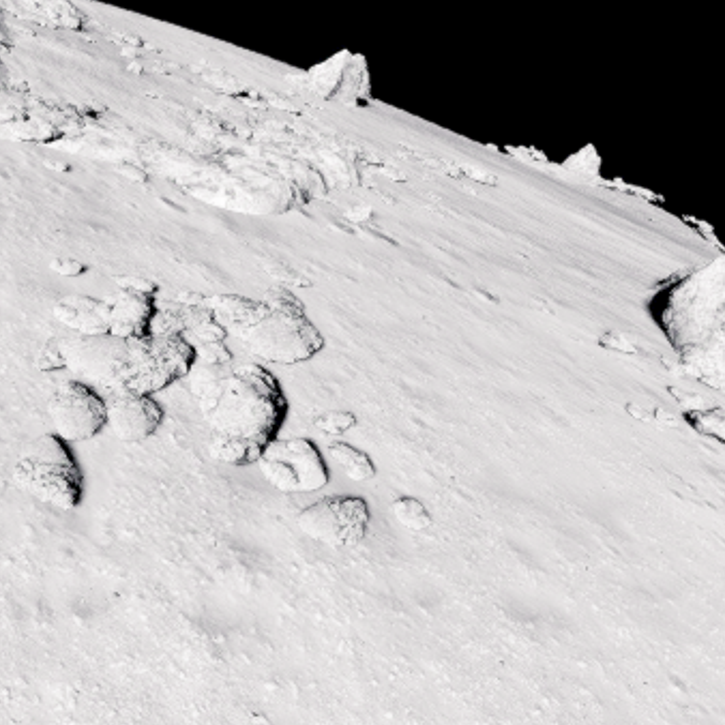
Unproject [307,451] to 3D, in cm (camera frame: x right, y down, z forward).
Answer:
(-84, 127, 979)

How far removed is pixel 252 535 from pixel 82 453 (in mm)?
2407

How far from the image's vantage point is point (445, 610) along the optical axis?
8867 mm

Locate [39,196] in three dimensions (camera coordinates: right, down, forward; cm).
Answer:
(-658, -340, 1309)

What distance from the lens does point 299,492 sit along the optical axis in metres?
9.42

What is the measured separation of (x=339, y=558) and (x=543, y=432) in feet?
19.0

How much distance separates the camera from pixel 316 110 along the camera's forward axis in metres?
30.1

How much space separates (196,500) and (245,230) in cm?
854

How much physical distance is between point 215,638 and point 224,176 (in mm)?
12381

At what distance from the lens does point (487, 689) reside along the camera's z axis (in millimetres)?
8203

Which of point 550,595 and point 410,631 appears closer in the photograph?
point 410,631

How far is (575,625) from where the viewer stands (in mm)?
9636

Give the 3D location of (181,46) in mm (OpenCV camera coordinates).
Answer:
(-9070, -15589, 33112)

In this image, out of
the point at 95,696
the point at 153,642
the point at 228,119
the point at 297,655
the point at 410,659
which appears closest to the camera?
the point at 95,696

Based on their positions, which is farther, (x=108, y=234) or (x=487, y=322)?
(x=487, y=322)

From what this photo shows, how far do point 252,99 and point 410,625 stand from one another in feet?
77.8

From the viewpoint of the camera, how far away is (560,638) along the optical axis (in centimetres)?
933

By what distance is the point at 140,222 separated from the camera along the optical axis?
1388 cm

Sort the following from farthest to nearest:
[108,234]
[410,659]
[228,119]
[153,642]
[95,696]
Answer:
[228,119] > [108,234] > [410,659] > [153,642] > [95,696]

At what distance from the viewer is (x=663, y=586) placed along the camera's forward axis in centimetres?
1104

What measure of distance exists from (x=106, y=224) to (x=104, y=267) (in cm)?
174

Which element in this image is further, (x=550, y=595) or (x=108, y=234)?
(x=108, y=234)

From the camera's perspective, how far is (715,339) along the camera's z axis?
18.1 m
